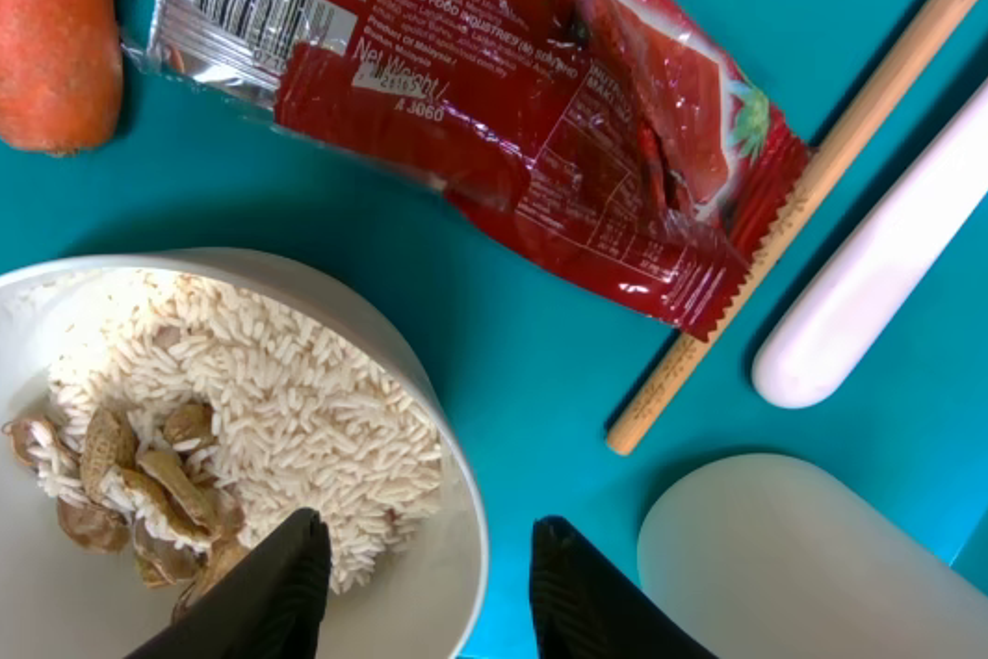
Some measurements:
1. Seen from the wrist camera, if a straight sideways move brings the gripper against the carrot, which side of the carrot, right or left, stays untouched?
Left.
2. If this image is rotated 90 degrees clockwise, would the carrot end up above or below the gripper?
Above.
